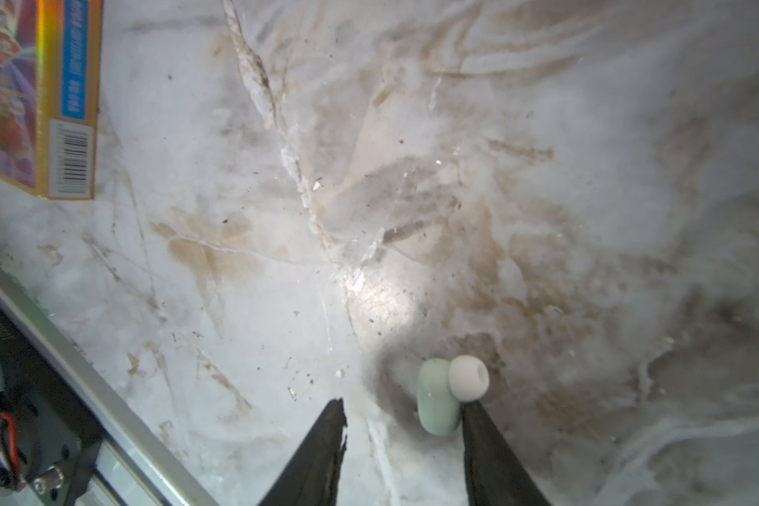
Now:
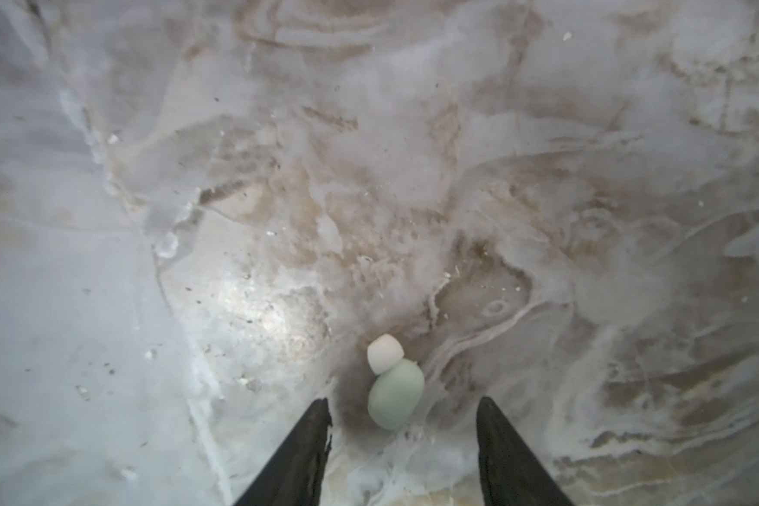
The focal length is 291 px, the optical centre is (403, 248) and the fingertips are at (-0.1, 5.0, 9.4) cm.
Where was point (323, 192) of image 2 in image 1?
[507, 233]
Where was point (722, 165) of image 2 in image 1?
out of view
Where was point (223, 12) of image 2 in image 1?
[410, 52]
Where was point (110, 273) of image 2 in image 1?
[312, 300]
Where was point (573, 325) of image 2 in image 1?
out of view
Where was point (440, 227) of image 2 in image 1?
[663, 278]
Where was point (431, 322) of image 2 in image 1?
[639, 395]
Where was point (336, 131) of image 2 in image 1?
[526, 164]
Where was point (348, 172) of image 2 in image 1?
[538, 211]
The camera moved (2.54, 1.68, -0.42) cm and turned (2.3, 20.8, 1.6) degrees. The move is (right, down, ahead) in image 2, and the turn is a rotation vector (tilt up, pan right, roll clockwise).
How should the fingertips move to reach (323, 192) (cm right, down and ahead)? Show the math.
In image 1: (507, 233)
Lens distortion: small
Corrected for the turn = (507, 233) rotated by (-2.3, -20.8, -1.6) degrees = (397, 244)
Disparity in x = 397 - 323 = 74 px
Pixels from centre = 397 - 403 = -6 px
Depth = (focal length * move right - pixels from centre * move ahead) / disparity = (291 * 2.54 - (-6) * (-0.42)) / 74 = (739.14 - 2.52) / 74 = 736.62 / 74 = 10.0 cm
Right of the camera = (x - centre x) * depth / focal length = (323 - 403) * 10.0 / 291 = -2.7 cm
Down from the camera = (y - centre y) * depth / focal length = (192 - 248) * 10.0 / 291 = -1.9 cm
Offset = (right, down, depth) - fingertips = (-2.7, -1.9, 10.0) - (-0.1, 5.0, 9.4) = (-2.6, -6.9, 0.6) cm
Between the fingers? no
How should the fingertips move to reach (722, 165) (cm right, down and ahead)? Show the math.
In image 1: out of view, so can't triangulate
Estimated depth ≈ 10.8 cm
Right of the camera ≈ 11.9 cm
Down from the camera ≈ -2.9 cm
Offset = (right, down, depth) - fingertips = (11.9, -2.9, 10.8) - (-0.1, 5.0, 9.4) = (12.0, -7.9, 1.4) cm
Between the fingers? no
